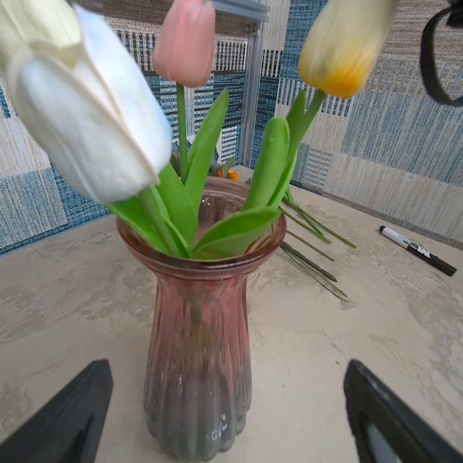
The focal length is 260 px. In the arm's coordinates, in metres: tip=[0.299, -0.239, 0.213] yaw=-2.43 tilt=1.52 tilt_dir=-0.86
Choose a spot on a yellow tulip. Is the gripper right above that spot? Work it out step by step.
Yellow tulip: pixel (344, 42)
Going straight down, the gripper lands: below the picture
Gap right in the picture ≈ 0.043 m
Gap up in the picture ≈ 0.073 m
Picture right, in the arm's axes = (cos(yaw), sin(yaw)) = (cos(-2.43), sin(-2.43)) = (-0.757, -0.653)
Picture up, in the arm's axes = (-sin(yaw), cos(yaw)) = (0.653, -0.757)
Move = gap right · picture right + gap up · picture up = 0.043 · (-0.757, -0.653) + 0.073 · (0.653, -0.757) = (0.015, -0.083) m
New position = tip + move = (0.299, -0.239) + (0.015, -0.083) = (0.314, -0.322) m
Distance to move = √(0.015² + (-0.083)²) = 0.084 m
Lined up (within 0.02 m)? 0.084 ≥ 0.02, so no
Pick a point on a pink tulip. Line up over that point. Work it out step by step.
Pink tulip: pixel (183, 51)
Going straight down, the gripper lands: below the picture
Gap right in the picture ≈ -0.030 m
Gap up in the picture ≈ 0.114 m
Picture right, in the arm's axes = (cos(yaw), sin(yaw)) = (cos(-2.43), sin(-2.43)) = (-0.757, -0.653)
Picture up, in the arm's axes = (-sin(yaw), cos(yaw)) = (0.653, -0.757)
Move = gap right · picture right + gap up · picture up = -0.030 · (-0.757, -0.653) + 0.114 · (0.653, -0.757) = (0.097, -0.067) m
New position = tip + move = (0.299, -0.239) + (0.097, -0.067) = (0.396, -0.306) m
Distance to move = √(0.097² + (-0.067)²) = 0.118 m
Already lined up (within 0.02 m)? 0.118 ≥ 0.02, so no
